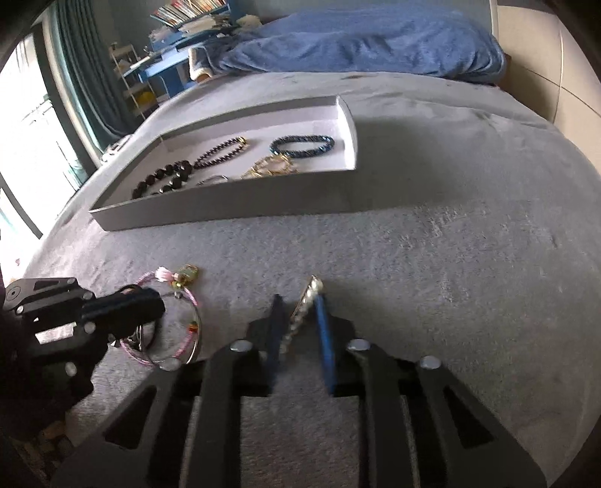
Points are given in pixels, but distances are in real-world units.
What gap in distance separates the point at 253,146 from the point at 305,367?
247 millimetres

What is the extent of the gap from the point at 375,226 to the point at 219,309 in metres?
0.113

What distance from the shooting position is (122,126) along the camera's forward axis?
1.361 meters

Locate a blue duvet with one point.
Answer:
(361,38)

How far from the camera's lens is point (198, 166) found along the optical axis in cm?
25.1

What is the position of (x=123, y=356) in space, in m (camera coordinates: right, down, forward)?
(-0.121, 0.076, 0.112)

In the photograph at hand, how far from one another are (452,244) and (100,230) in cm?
37.7

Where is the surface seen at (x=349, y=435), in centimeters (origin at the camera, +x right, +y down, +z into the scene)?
(2.3, 8.3, 7.5)

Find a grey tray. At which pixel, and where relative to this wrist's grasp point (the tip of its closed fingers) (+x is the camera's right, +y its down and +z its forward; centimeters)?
[240,205], offset (-4.3, -6.7, 3.7)

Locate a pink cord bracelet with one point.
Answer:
(177, 349)

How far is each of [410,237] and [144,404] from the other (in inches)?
6.41

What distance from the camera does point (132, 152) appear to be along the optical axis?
0.391m

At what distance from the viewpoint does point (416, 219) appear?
5.84 inches

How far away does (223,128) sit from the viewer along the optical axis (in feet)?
0.970

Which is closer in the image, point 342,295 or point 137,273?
point 342,295

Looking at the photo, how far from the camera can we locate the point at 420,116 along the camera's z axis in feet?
0.895

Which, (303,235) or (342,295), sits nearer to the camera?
(342,295)

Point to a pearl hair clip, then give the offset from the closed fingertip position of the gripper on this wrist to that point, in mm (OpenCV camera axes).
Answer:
(306, 300), offset (4, -8, -10)

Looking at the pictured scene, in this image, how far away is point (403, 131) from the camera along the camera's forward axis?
24.0 centimetres

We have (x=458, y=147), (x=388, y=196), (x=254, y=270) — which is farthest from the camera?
(x=458, y=147)

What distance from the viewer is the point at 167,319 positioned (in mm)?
129
